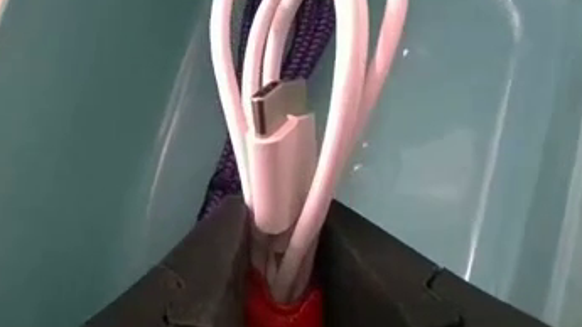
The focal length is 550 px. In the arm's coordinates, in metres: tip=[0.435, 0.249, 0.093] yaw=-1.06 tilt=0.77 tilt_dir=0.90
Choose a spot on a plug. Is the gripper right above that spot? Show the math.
Plug: at (279, 128)
Going straight down, the gripper lands at: (283, 221)
Gap right in the image ≈ 0.006 m
Gap up in the image ≈ 0.011 m
Image right, in the arm's axes = (cos(yaw), sin(yaw)) = (cos(-1.06), sin(-1.06)) = (0.489, -0.872)
Image up, in the arm's axes = (-sin(yaw), cos(yaw)) = (0.872, 0.489)
Move = gap right × image right + gap up × image up = 0.006 × (0.489, -0.872) + 0.011 × (0.872, 0.489) = (0.013, 0.000) m
Target = tip + move = (0.435, 0.249) + (0.013, 0.000) = (0.448, 0.249) m
Length of the move = √(0.013² + 0.000²) = 0.013 m
Lined up (within 0.02 m)? 0.013 < 0.02, so yes
